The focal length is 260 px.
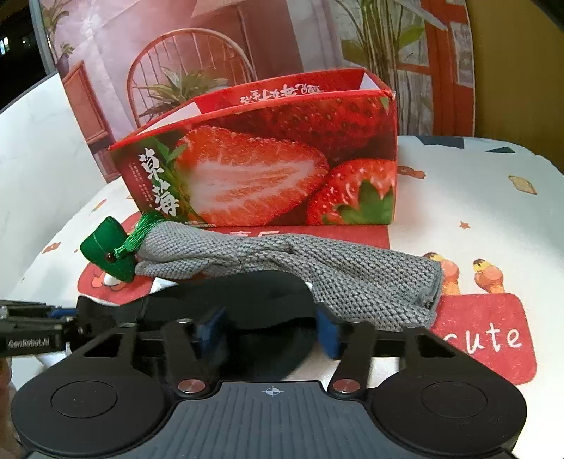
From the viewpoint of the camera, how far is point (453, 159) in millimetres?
309

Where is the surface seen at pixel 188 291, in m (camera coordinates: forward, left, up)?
(0.168, 0.055, -0.030)

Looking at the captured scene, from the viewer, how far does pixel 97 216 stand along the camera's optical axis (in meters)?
0.44

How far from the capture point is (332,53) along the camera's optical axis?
0.44 meters

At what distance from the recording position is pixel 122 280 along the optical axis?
10.24 inches

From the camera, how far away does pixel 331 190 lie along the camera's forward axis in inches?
9.10

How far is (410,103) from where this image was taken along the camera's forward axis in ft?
1.49

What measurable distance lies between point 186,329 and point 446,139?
1.669 ft

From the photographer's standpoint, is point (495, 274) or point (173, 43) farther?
point (173, 43)

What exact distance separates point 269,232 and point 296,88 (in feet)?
0.83

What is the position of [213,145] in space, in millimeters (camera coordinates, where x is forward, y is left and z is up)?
(227, 54, 93)

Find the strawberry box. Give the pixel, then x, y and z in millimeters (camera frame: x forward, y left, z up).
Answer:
[268, 166], at (230, 3, 72)

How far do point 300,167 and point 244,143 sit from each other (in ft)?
0.18

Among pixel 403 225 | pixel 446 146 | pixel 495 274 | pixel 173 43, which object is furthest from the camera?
pixel 173 43

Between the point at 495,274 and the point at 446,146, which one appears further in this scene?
the point at 446,146

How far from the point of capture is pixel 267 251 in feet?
0.67

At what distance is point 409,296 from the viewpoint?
0.15 meters

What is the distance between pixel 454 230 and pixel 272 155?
0.19 m
